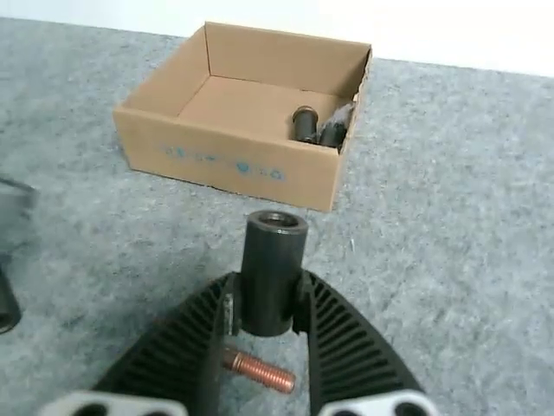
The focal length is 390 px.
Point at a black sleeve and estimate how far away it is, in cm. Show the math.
Pixel: (273, 251)
Edges: (262, 336), (279, 211)
Size in the image = √((279 - 262)² + (336 - 211)²) = 126 px
Physical size ≈ 4.2 cm
Distance = focal length · physical size / size in the image = 390 · 4.2 / 126 = 13.0 cm
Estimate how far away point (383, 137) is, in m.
0.320
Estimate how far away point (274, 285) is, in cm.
12.2
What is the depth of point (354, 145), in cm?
31.3
